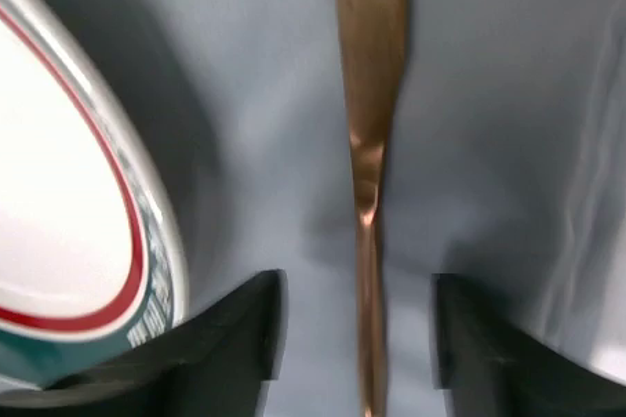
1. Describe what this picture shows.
A shiny copper-coloured utensil lies on a grey surface between two dark gripper fingers, with part of a rounded white object with a red ring and a teal edge at the left.
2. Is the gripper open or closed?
The gripper is open, with a gap between its two fingers.
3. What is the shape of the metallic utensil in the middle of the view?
It is long and thin, widening towards the top of the photo.
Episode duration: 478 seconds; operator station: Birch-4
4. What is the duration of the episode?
478 seconds
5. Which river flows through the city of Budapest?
The Danube
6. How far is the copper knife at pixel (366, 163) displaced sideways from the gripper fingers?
right: 0.3 centimeters
